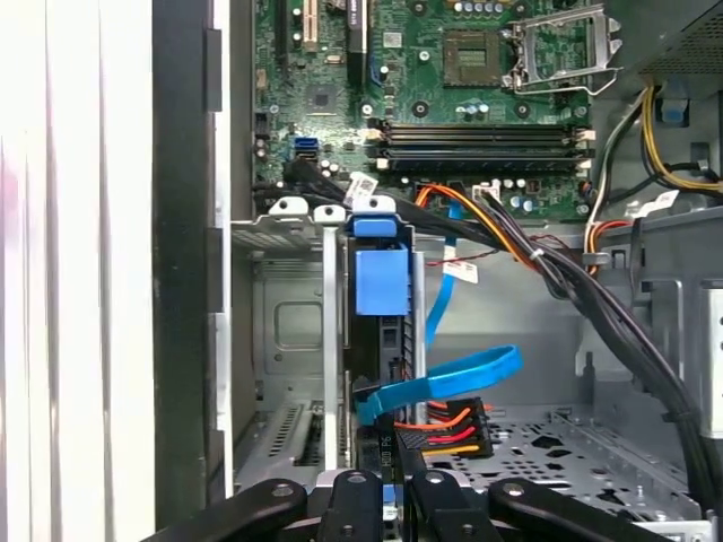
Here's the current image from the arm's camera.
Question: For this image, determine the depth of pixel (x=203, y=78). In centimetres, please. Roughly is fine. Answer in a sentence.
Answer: Seen from the camera, pixel (x=203, y=78) lies at a depth of 16 cm.

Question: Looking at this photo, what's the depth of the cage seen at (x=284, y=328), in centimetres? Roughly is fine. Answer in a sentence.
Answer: The cage seen at (x=284, y=328) lies at roughly 33 cm from the camera.

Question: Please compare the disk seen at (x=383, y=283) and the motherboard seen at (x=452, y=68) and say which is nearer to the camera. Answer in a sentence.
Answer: Between the disk seen at (x=383, y=283) and the motherboard seen at (x=452, y=68), the lens is nearest to the disk.

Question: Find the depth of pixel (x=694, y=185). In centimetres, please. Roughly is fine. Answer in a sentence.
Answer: The estimated depth of pixel (x=694, y=185) from the camera is 29 cm.

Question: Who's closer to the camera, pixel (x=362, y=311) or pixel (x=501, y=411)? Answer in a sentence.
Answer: Looking at pixel (x=362, y=311) and pixel (x=501, y=411), the camera sits closer to pixel (x=362, y=311).

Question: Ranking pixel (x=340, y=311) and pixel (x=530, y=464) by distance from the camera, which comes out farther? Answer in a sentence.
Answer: Given pixel (x=340, y=311) and pixel (x=530, y=464), the farther one from the lens is pixel (x=530, y=464).

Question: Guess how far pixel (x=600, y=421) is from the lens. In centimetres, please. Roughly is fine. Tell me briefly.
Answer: Pixel (x=600, y=421) appears at a camera distance of 32 cm.

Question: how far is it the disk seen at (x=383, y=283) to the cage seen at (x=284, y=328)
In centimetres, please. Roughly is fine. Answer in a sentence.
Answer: The direct distance between the disk seen at (x=383, y=283) and the cage seen at (x=284, y=328) works out to 17 cm.

